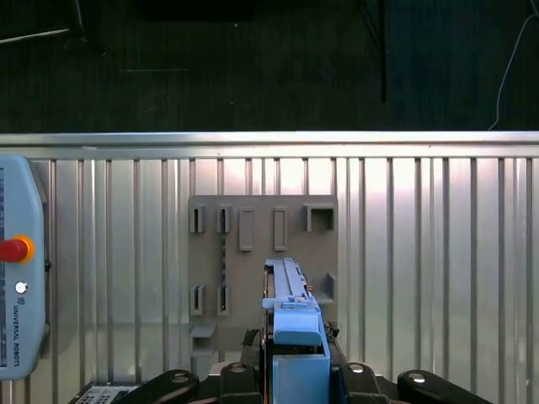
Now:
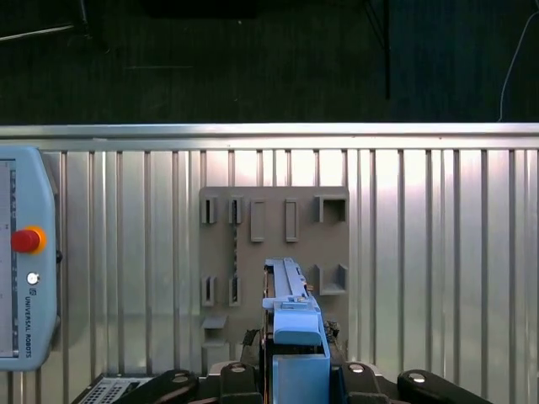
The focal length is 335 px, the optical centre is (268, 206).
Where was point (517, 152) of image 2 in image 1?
[506, 161]
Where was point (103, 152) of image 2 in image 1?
[92, 161]
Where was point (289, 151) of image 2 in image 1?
[278, 159]
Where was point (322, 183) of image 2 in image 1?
[310, 192]
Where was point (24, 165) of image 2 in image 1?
[12, 174]
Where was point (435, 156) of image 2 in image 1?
[425, 164]
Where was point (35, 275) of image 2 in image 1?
[23, 284]
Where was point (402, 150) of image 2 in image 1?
[391, 158]
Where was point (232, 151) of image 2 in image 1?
[221, 159]
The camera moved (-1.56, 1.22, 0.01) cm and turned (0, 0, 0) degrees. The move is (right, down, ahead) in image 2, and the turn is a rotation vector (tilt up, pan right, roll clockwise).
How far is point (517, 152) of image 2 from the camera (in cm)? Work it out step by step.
Match in image 1: (506, 161)
Lens distortion: small
With the camera's turn undone = (506, 161) rotated by (0, 0, 0) degrees = (506, 161)
Parallax in x = 506 − 517 = -11 px
Pixels from centre = 506 − 268 = 238 px
Depth = (focal length × move right − pixels from centre × move ahead) / parallax = (335 × (-1.56) − 238 × 0.01) / (-11) = (-522.6 − 2.38) / (-11) = -524.98 / (-11) = 47.7 cm
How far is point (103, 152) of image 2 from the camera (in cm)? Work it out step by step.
Match in image 1: (92, 161)
Lens distortion: small
With the camera's turn undone = (92, 161) rotated by (0, 0, 0) degrees = (92, 161)
Parallax in x = 92 − 103 = -11 px
Pixels from centre = 92 − 268 = -176 px
Depth = (focal length × move right − pixels from centre × move ahead) / parallax = (335 × (-1.56) − (-176) × 0.01) / (-11) = (-522.6 − (-1.76)) / (-11) = -520.84 / (-11) = 47.3 cm
